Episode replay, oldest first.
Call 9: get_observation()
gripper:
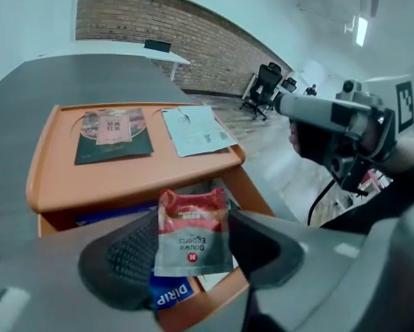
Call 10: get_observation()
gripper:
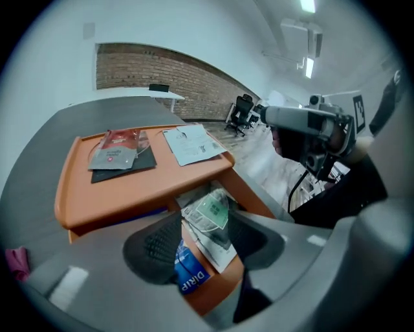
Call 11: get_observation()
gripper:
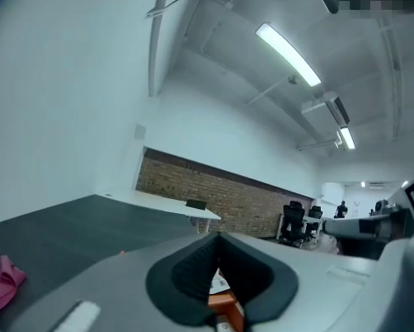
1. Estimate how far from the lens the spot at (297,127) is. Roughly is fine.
269 cm.
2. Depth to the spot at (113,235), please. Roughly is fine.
39 cm.
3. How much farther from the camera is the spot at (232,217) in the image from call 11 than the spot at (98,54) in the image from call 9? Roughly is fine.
183 cm.
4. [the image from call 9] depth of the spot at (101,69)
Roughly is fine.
35 cm.
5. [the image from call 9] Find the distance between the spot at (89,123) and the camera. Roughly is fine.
12 cm.
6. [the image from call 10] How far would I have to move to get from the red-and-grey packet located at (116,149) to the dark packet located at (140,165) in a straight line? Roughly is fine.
5 cm.
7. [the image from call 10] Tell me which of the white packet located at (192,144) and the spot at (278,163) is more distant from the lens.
The spot at (278,163).
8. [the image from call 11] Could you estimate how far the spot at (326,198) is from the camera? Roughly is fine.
332 cm.
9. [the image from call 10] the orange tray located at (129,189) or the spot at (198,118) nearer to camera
The orange tray located at (129,189).
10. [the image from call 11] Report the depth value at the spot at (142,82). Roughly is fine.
113 cm.
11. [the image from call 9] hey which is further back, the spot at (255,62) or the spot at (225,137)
The spot at (255,62).
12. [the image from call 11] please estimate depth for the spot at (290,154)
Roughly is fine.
290 cm.
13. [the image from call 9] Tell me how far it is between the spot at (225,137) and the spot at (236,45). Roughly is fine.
266 cm.
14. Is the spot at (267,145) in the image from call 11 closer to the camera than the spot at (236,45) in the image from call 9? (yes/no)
No.
